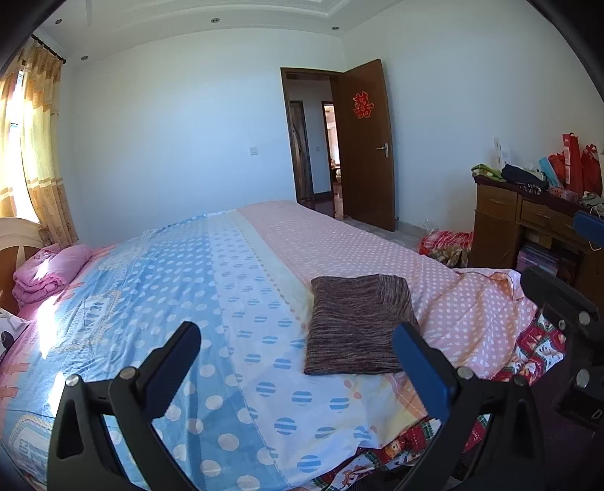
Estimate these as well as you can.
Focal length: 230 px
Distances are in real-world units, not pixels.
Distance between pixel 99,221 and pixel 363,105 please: 329 centimeters
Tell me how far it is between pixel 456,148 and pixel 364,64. 145 centimeters
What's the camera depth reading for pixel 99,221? 186 centimeters
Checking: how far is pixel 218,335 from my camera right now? 45 centimeters
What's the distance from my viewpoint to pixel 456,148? 147 centimeters
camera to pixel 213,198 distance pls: 235 centimeters
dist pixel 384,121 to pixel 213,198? 204 centimeters
